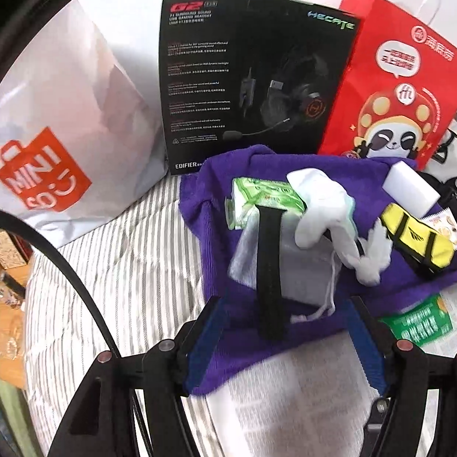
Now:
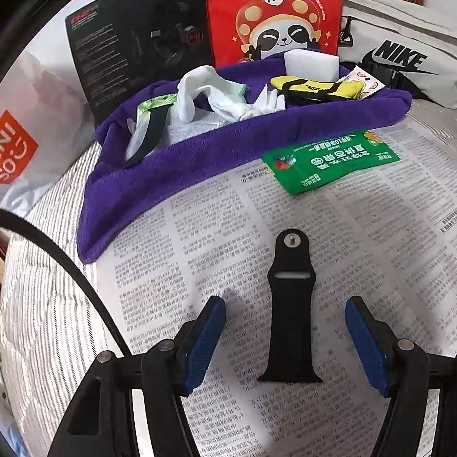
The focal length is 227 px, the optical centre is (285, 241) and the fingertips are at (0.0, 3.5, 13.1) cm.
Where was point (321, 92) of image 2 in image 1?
[422, 247]
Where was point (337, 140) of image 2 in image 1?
[420, 312]
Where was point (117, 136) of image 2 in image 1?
[214, 226]
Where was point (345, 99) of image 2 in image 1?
[439, 268]
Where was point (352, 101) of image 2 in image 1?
[442, 270]
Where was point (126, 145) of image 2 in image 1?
[230, 253]
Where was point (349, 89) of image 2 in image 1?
[444, 257]
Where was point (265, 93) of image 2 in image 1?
[377, 234]
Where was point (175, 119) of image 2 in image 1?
[287, 233]
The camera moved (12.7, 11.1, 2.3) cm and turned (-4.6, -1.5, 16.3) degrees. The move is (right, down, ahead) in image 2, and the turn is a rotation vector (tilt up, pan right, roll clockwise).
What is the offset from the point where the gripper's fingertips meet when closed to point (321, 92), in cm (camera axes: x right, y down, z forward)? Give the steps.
Match in image 1: (422, 247)
Lens distortion: too large to triangulate
Estimated depth ≈ 20.6 cm
Right of the camera ≈ 4.0 cm
Down from the camera ≈ -16.3 cm
From the fingertips = (right, down, depth) − fingertips = (4.0, -16.3, 20.6) − (0.0, 3.5, 13.1) = (4.0, -19.8, 7.5) cm
Would the fingertips close on that exact spot? no
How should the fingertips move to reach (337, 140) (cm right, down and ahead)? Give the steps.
Match in image 1: (420, 312)
Lens distortion: too large to triangulate
Estimated depth ≈ 19.3 cm
Right of the camera ≈ 4.8 cm
Down from the camera ≈ -9.4 cm
From the fingertips = (right, down, depth) − fingertips = (4.8, -9.4, 19.3) − (0.0, 3.5, 13.1) = (4.8, -12.9, 6.2) cm
Would the fingertips close on that exact spot? no
